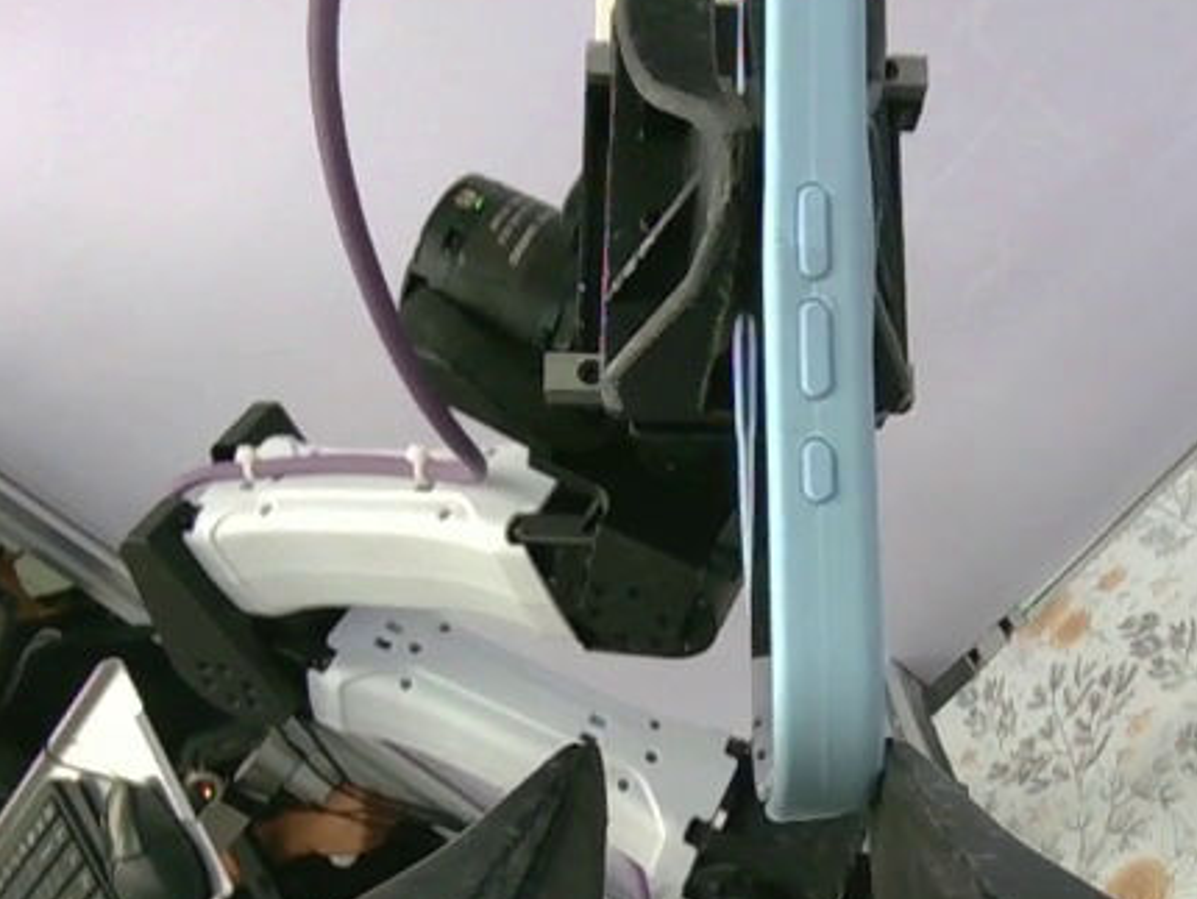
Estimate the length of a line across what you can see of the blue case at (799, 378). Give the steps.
Physical span ≈ 1.2 cm
Opposite edges: (760, 379), (872, 377)
Span in pixels = √((872 − 760)² + (379 − 377)²) = 112 px
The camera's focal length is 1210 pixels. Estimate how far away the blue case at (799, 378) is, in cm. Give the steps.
Depth = focal length × physical span / span in pixels = 1210 × 1.2 / 112 = 13.0 cm
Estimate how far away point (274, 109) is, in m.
0.72
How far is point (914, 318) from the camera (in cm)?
79.1
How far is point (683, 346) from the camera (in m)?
0.22
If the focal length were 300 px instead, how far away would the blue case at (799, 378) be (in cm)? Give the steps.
Depth = focal length × physical span / span in pixels = 300 × 1.2 / 112 = 3.2 cm
